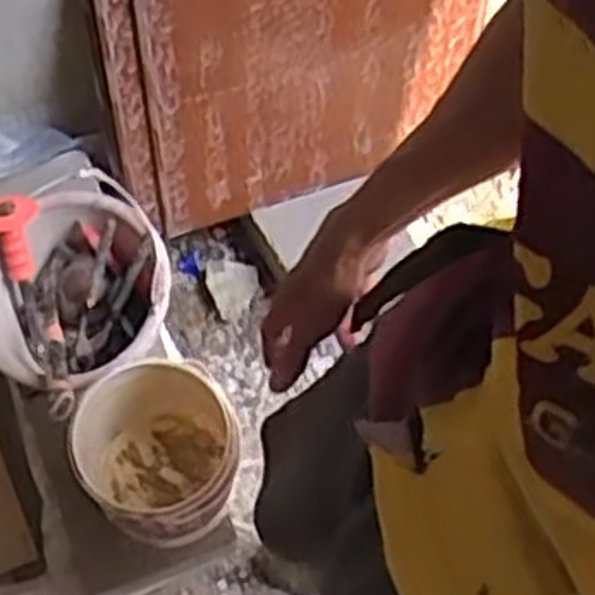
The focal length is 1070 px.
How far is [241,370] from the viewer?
5.704ft

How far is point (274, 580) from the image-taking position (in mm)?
1615

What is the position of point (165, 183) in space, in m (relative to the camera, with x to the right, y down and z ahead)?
(-0.200, -0.173, 1.614)

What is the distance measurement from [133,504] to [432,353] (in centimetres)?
86.0

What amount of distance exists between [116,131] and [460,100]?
94.8 centimetres

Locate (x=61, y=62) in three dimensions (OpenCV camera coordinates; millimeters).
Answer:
(-334, -332, 1497)

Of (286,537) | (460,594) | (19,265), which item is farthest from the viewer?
(19,265)

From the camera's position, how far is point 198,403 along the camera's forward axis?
1.421 metres

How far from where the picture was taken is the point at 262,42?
1.496 meters

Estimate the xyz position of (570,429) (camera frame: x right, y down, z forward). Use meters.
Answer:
(0.099, 0.049, 0.404)

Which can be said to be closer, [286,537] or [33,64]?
[286,537]

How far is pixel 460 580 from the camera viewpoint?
1.982 feet

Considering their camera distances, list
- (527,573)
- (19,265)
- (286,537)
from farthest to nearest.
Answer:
(19,265) > (286,537) > (527,573)

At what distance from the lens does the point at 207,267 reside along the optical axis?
1.807 m

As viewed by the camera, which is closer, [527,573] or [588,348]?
[588,348]

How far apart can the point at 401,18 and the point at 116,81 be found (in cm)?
42.3

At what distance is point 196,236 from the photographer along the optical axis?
5.949ft

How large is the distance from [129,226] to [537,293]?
3.475ft

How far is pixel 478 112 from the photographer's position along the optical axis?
66.7cm

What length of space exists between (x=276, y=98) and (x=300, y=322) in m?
0.827

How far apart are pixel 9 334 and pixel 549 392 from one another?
1.031 m

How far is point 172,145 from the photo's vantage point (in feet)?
5.125

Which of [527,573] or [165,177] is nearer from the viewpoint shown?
[527,573]
